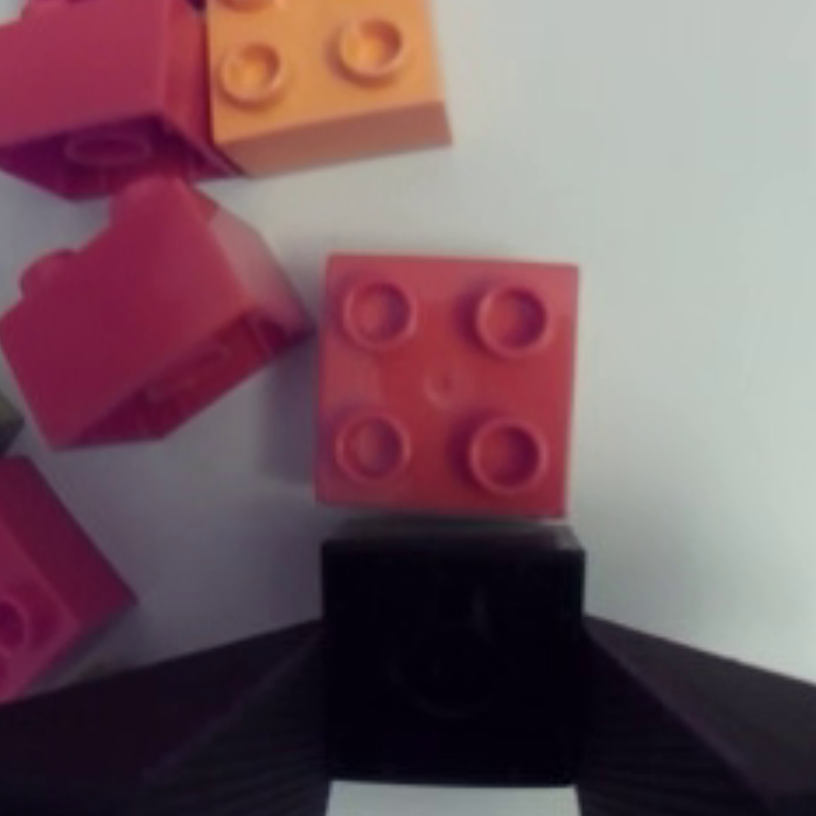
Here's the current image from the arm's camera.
1. If y increases upward from the bottom of the image, is the y of the orange brick located at [320, 40] minus the y of the black block located at [450, 649] positive or negative?
Positive
2. Approaching the orange brick located at [320, 40] to sweep it over to the magenta brick located at [5, 579]: come at it from the left or right, in camera terms?
Right
3. Turning the camera which way, left or right, would fail to move the magenta brick located at [5, 579] toward the centre of the frame?
Right
4. Which direction, right or left, would the red brick located at [450, 379] need to go to end up on the other side of the orange brick located at [320, 40] as seen by the camera?
Left
